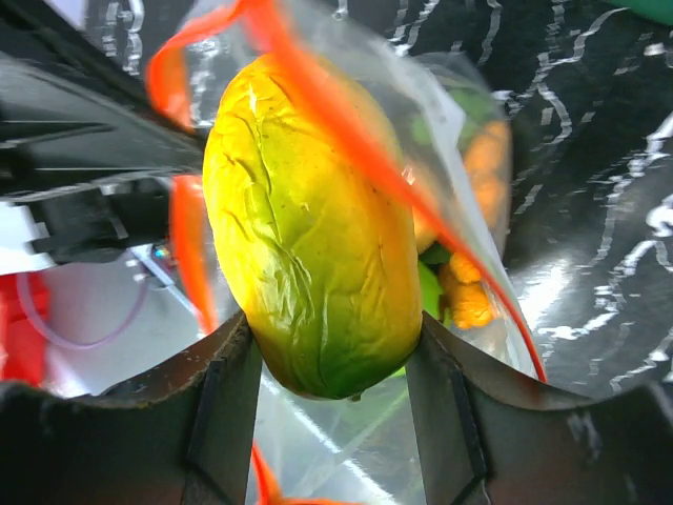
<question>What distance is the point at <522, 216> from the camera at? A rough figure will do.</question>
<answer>Its depth is about 30 cm.</answer>
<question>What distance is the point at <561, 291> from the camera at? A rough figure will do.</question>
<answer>Its depth is about 29 cm.</answer>
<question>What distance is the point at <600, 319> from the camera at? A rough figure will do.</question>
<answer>Its depth is about 28 cm.</answer>
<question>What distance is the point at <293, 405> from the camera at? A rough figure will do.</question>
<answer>Its depth is about 45 cm.</answer>
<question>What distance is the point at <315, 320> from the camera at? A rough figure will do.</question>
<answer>Its depth is about 10 cm.</answer>
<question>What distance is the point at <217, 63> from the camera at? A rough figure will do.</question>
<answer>Its depth is about 43 cm.</answer>
